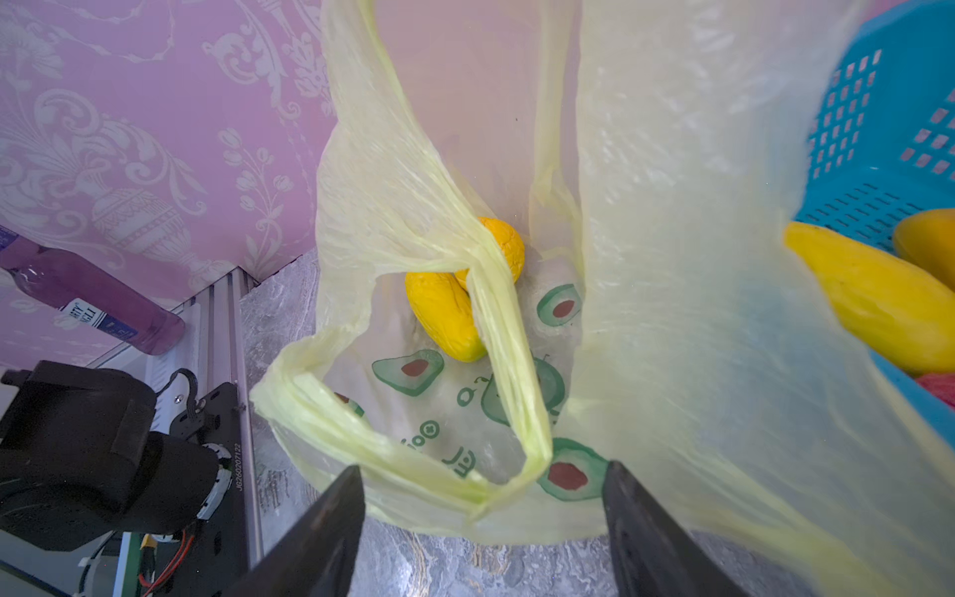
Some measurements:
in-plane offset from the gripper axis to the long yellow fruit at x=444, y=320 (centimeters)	left by 2.7, then down by 6.1
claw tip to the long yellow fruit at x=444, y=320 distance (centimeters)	19.2
